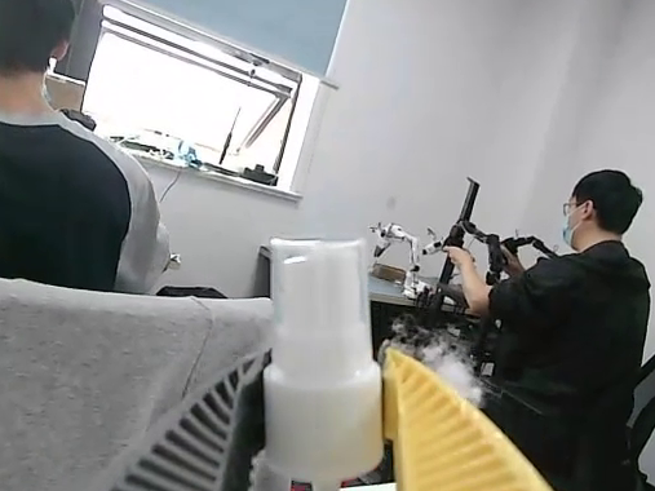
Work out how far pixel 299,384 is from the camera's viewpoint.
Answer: ~0.11 metres.
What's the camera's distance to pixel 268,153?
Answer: ~3.45 metres.
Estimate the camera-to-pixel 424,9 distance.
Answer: ~3.62 metres.
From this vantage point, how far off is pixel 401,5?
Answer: ~3.55 metres.
